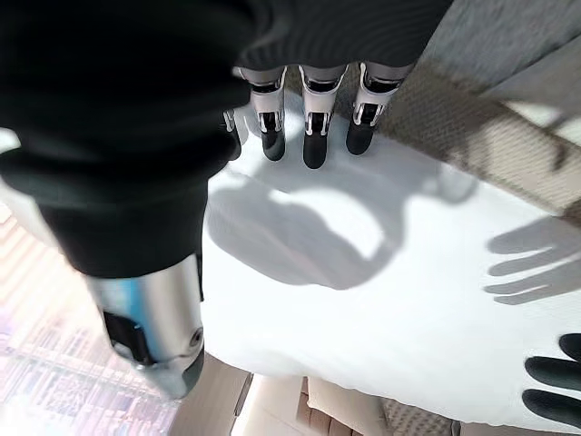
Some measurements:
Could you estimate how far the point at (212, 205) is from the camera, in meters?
0.245 meters
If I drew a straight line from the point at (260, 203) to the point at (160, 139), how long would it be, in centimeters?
17.7 centimeters
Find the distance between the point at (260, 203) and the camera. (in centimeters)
22.7 centimeters
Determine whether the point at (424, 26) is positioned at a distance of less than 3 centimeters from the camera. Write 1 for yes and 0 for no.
0
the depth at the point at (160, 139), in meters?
0.050 meters
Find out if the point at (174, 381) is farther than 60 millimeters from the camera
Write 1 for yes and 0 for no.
1
